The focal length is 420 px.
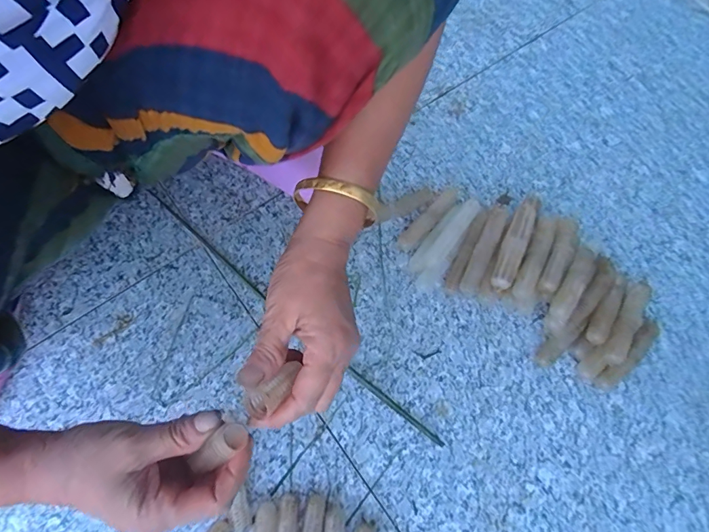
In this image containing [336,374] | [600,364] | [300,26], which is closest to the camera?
[300,26]

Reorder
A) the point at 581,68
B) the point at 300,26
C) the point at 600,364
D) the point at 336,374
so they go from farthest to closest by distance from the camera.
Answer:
the point at 581,68 > the point at 600,364 > the point at 336,374 > the point at 300,26

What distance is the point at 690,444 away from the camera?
1.459ft

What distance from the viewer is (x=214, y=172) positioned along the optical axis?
48.9cm

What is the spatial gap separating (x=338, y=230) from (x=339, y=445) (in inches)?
9.11

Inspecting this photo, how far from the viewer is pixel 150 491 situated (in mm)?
232

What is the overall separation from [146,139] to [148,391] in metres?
0.256

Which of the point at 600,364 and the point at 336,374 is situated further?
the point at 600,364

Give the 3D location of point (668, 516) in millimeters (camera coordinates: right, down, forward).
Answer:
(291, 234, 420)

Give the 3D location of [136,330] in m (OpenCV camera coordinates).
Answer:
(-0.225, 0.067, 0.417)

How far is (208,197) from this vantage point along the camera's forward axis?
18.78 inches

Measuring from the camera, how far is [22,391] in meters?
0.387

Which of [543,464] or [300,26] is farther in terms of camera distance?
[543,464]

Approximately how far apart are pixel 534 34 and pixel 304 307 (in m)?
0.577

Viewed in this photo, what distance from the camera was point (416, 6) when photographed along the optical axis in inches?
6.21

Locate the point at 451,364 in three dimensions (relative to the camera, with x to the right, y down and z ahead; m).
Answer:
(0.097, 0.101, 0.443)

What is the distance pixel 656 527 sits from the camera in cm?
41.5

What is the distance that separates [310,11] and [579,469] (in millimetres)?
458

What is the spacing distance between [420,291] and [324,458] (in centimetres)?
19.5

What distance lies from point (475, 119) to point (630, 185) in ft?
0.672

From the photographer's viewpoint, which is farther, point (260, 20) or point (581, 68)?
point (581, 68)

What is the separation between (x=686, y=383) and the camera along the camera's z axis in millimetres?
467

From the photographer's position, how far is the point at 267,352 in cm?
25.8
